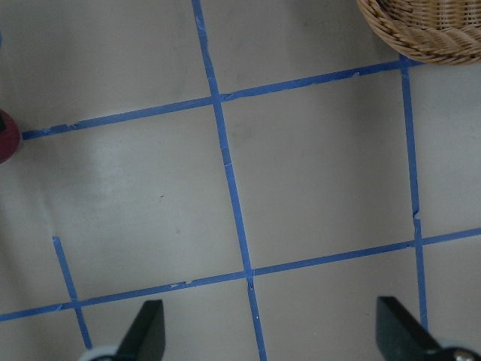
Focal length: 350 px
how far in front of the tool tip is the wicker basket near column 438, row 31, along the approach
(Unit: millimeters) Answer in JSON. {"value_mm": 264}
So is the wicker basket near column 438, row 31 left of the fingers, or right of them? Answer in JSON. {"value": "right"}
